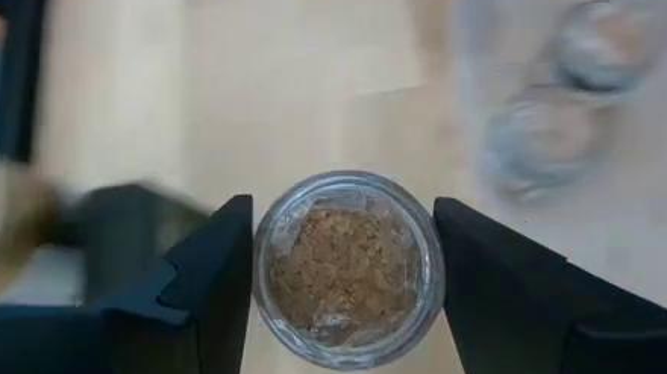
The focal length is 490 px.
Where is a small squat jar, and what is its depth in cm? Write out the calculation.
Pixel: (349, 267)
Opposite edges: (348, 171), (348, 370)
Span in pixels = 370 - 171 = 199 px
Actual span ≈ 3.5 cm
Distance = focal length · actual span / span in pixels = 490 · 3.5 / 199 = 8.6 cm
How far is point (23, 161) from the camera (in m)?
0.296
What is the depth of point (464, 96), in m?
0.262
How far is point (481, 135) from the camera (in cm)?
25.4
